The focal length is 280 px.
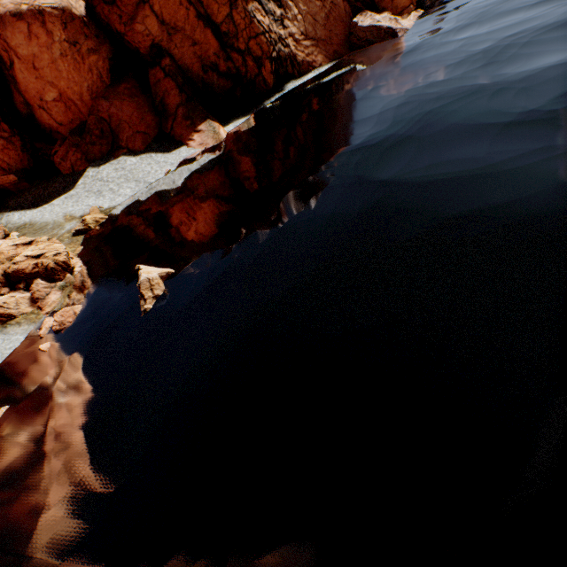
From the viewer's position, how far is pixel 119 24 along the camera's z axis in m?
27.2

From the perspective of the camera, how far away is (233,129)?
27688 millimetres

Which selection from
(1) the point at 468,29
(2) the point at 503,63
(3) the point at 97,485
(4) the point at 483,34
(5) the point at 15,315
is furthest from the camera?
(1) the point at 468,29

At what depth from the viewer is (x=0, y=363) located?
13.7m

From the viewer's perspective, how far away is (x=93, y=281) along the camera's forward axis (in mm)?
16141

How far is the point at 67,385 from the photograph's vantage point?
431 inches

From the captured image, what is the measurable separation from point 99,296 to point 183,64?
87.8ft

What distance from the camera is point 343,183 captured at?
1392 centimetres

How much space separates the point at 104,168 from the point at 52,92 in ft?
34.2

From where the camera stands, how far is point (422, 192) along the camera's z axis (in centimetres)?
1138

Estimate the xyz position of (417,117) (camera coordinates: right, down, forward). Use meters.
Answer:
(7.55, -9.35, 15.95)

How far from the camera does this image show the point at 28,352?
44.2ft

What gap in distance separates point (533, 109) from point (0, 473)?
24.8 metres

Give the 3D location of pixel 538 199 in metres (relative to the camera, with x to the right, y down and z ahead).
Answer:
(8.20, -2.69, 9.12)

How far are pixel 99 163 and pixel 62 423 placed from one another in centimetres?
2717

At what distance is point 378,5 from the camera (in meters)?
35.8

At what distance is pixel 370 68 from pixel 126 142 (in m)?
24.3

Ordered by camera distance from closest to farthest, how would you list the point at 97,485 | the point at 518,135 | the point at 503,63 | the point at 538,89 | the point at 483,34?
the point at 97,485 → the point at 518,135 → the point at 538,89 → the point at 503,63 → the point at 483,34

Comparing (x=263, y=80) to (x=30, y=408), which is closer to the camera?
(x=30, y=408)

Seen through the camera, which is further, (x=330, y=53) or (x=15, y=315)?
(x=330, y=53)

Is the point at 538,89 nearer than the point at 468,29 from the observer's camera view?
Yes

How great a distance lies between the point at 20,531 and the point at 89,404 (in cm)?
335

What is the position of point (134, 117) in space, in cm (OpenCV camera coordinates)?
(-1491, -1659, 2831)
